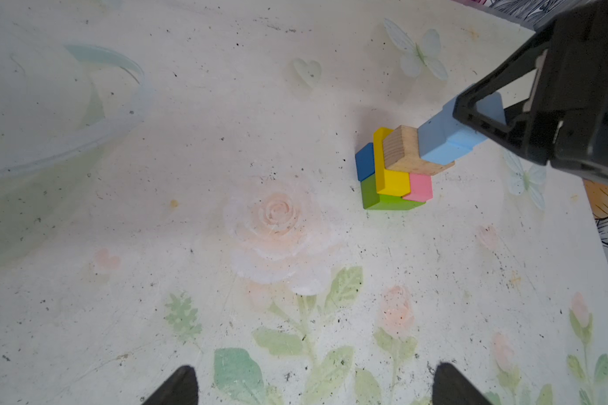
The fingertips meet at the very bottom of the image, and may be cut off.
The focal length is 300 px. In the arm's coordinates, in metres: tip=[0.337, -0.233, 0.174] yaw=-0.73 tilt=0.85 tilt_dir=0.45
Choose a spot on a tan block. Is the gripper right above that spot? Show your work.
Tan block: pixel (402, 159)
Where the gripper would land: (233, 344)
Offset right in the picture ≈ 0.123 m
Offset up in the picture ≈ 0.142 m
Picture right, in the arm's axes = (cos(yaw), sin(yaw)) = (cos(-0.73), sin(-0.73)) = (0.745, -0.667)
Picture up, in the arm's axes = (-sin(yaw), cos(yaw)) = (0.667, 0.745)
Move = offset right × picture right + offset up × picture up = 0.123 × (0.745, -0.667) + 0.142 × (0.667, 0.745) = (0.186, 0.024) m
New position = tip + move = (0.337, -0.233) + (0.186, 0.024) = (0.523, -0.209) m
Distance to move = √(0.186² + 0.024²) = 0.188 m
Lined up (within 0.02 m)? 0.188 ≥ 0.02, so no
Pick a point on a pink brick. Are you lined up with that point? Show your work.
Pink brick: pixel (420, 181)
Where the gripper would land: (233, 344)
Offset right in the picture ≈ 0.163 m
Offset up in the picture ≈ 0.138 m
Picture right, in the arm's axes = (cos(yaw), sin(yaw)) = (cos(-0.73), sin(-0.73)) = (0.745, -0.667)
Picture up, in the arm's axes = (-sin(yaw), cos(yaw)) = (0.667, 0.745)
Move = offset right × picture right + offset up × picture up = 0.163 × (0.745, -0.667) + 0.138 × (0.667, 0.745) = (0.213, -0.006) m
New position = tip + move = (0.337, -0.233) + (0.213, -0.006) = (0.550, -0.239) m
Distance to move = √(0.213² + (-0.006)²) = 0.213 m
Lined up (within 0.02 m)? 0.213 ≥ 0.02, so no
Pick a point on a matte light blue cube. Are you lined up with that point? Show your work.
Matte light blue cube: pixel (449, 139)
Where the gripper would land: (233, 344)
Offset right in the picture ≈ 0.137 m
Offset up in the picture ≈ 0.143 m
Picture right, in the arm's axes = (cos(yaw), sin(yaw)) = (cos(-0.73), sin(-0.73)) = (0.745, -0.667)
Picture up, in the arm's axes = (-sin(yaw), cos(yaw)) = (0.667, 0.745)
Move = offset right × picture right + offset up × picture up = 0.137 × (0.745, -0.667) + 0.143 × (0.667, 0.745) = (0.197, 0.015) m
New position = tip + move = (0.337, -0.233) + (0.197, 0.015) = (0.534, -0.218) m
Distance to move = √(0.197² + 0.015²) = 0.198 m
Lined up (within 0.02 m)? 0.198 ≥ 0.02, so no
